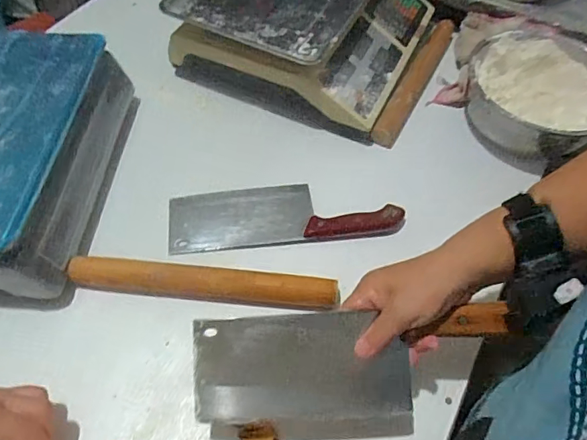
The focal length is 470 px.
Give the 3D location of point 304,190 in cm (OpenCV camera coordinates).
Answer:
(1.4, -3.8, 60.3)

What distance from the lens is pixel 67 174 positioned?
0.506 meters

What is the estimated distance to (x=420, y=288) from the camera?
389 millimetres

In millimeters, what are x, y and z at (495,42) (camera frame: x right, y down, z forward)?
(291, -255, 680)

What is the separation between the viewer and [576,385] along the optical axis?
0.834 ft

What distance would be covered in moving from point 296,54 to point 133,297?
35.9cm

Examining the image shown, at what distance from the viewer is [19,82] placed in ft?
1.738

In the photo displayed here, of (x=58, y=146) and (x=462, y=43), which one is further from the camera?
(x=462, y=43)

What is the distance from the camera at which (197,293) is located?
20.07 inches

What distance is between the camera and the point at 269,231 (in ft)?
1.842

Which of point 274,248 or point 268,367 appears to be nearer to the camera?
point 268,367

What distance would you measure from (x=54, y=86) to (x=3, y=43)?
0.109 m

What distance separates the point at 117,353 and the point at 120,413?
61 millimetres

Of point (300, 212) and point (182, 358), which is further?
point (300, 212)

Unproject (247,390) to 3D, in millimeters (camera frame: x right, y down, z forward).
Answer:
(-40, 148, 406)

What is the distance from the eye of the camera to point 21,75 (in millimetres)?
538

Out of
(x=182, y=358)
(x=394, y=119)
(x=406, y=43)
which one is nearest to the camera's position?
(x=182, y=358)

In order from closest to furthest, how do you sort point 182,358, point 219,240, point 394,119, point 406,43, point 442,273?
point 442,273, point 182,358, point 219,240, point 394,119, point 406,43

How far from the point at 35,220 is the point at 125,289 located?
11.6cm

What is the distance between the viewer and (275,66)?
617 mm

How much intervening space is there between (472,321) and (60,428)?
0.367 metres

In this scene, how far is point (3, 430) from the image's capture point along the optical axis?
366 millimetres

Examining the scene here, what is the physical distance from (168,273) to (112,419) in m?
0.154
